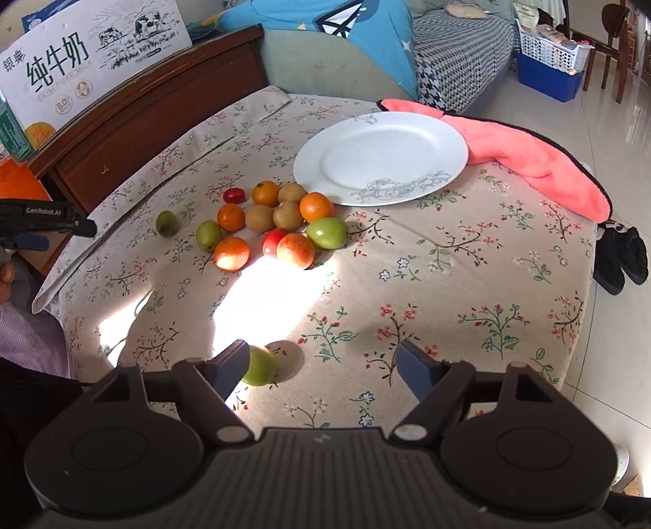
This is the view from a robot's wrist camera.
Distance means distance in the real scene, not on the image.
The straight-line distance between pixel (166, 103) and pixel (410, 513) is 56 cm.
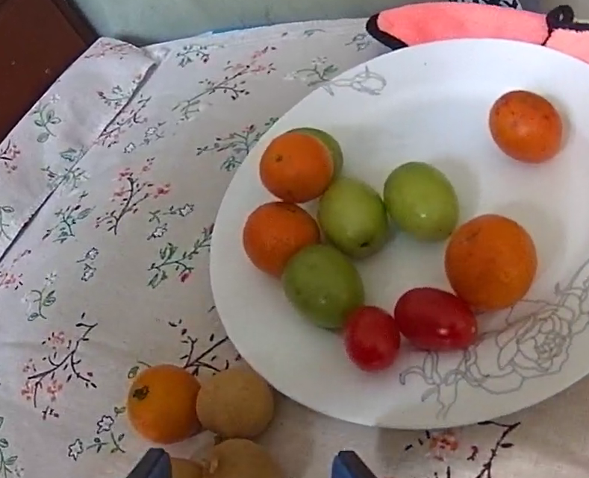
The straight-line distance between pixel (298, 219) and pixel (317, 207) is 2 cm.
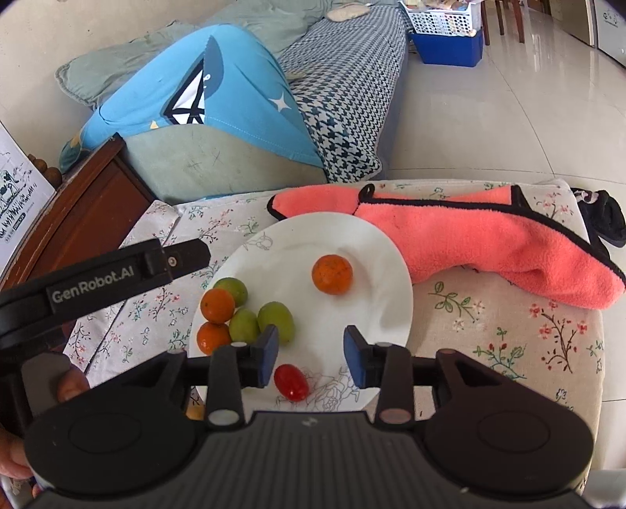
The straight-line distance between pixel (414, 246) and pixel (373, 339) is 7 cm.
